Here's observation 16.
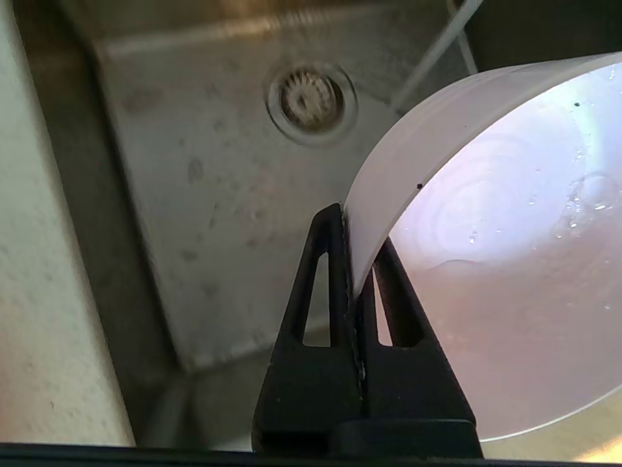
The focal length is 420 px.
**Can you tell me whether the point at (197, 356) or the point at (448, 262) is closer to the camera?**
the point at (448, 262)

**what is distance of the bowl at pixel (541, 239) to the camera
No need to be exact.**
7 in

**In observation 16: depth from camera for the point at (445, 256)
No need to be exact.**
7 in

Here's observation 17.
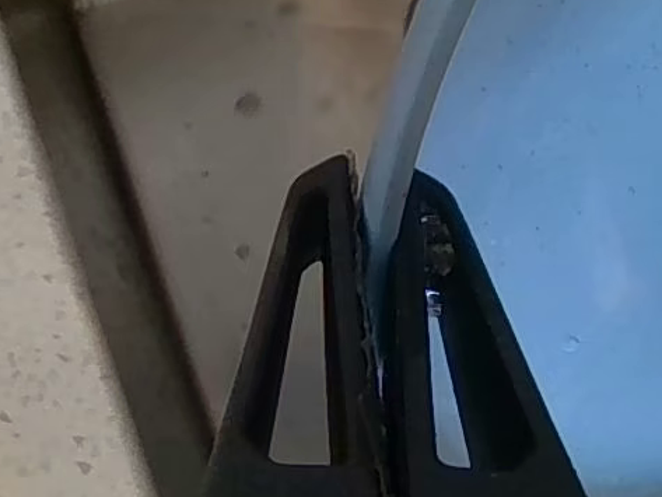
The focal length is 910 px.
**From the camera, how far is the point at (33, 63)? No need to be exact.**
13 in

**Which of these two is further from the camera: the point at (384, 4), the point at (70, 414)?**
the point at (384, 4)

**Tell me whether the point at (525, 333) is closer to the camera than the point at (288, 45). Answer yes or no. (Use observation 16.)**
yes

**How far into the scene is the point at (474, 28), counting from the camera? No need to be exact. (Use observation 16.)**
22 in

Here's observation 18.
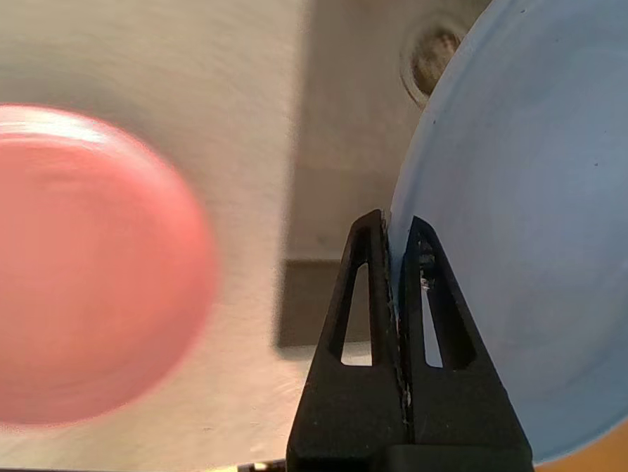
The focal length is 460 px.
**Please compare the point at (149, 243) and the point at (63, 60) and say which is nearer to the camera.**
the point at (63, 60)

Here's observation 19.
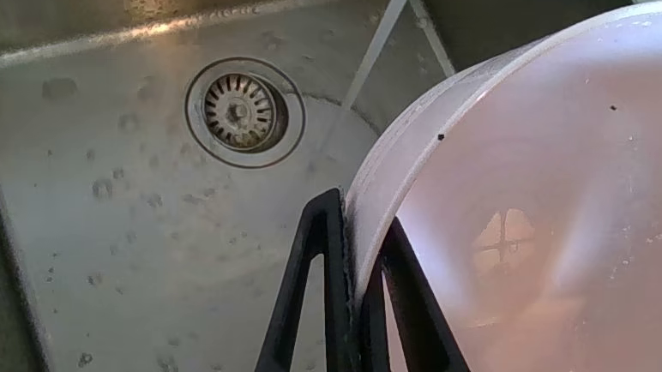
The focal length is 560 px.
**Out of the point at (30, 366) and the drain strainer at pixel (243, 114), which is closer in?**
the point at (30, 366)

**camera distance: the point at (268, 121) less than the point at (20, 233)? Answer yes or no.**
no

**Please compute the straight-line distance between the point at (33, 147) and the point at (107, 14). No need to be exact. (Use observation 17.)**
10 in

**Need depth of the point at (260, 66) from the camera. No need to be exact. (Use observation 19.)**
22 in

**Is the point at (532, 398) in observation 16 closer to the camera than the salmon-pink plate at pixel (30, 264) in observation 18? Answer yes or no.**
yes

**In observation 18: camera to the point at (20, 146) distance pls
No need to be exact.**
11 in

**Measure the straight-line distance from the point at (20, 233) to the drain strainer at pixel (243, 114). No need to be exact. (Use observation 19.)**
9 in

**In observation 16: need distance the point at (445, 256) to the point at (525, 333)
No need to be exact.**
2 in

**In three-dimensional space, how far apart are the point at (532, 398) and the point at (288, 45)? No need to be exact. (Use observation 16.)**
19 in

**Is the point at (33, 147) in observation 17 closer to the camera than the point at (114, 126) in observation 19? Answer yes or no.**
yes

